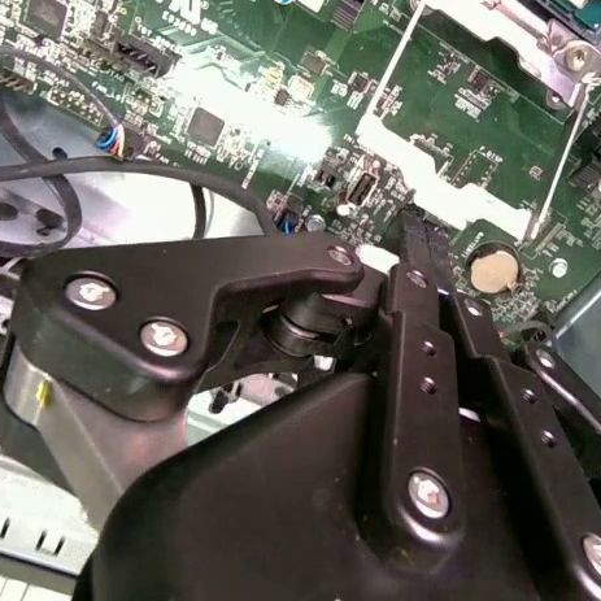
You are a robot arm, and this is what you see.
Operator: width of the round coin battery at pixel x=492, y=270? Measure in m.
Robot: Approximately 0.021 metres.
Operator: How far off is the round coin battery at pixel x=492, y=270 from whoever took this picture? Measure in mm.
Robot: Approximately 207 millimetres.
